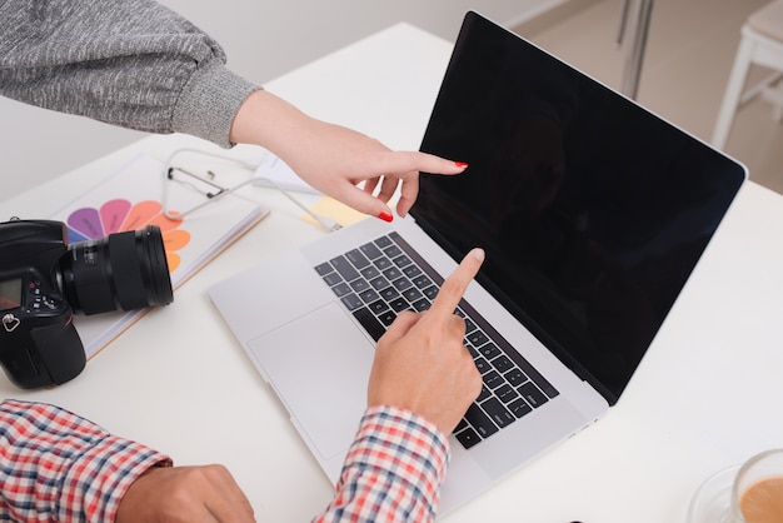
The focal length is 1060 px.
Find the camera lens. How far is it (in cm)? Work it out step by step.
Pixel: (116, 273)
Endpoints: (60, 282), (166, 264)
Apparent size = sqrt((166 - 60)^2 + (282 - 264)^2) = 108 px
Physical size: about 10.8 cm
Depth = focal length * physical size / apparent size = 1060 * 10.8 / 108 = 106.0 cm
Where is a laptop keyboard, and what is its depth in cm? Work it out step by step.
Pixel: (415, 288)
Endpoints: (345, 253), (530, 411)
Apparent size = sqrt((530 - 345)^2 + (411 - 253)^2) = 243 px
Physical size: about 24.6 cm
Depth = focal length * physical size / apparent size = 1060 * 24.6 / 243 = 107.3 cm
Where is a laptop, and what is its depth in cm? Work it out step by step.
Pixel: (539, 275)
Endpoints: (288, 407), (686, 133)
Apparent size = sqrt((686 - 288)^2 + (407 - 133)^2) = 483 px
Physical size: about 45.9 cm
Depth = focal length * physical size / apparent size = 1060 * 45.9 / 483 = 100.7 cm
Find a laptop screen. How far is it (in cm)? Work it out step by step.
Pixel: (569, 200)
Endpoints: (457, 43), (659, 324)
Apparent size = sqrt((659 - 457)^2 + (324 - 43)^2) = 346 px
Physical size: about 32.4 cm
Depth = focal length * physical size / apparent size = 1060 * 32.4 / 346 = 99.3 cm
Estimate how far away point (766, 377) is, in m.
1.02
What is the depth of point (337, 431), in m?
0.98
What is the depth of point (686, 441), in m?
0.98
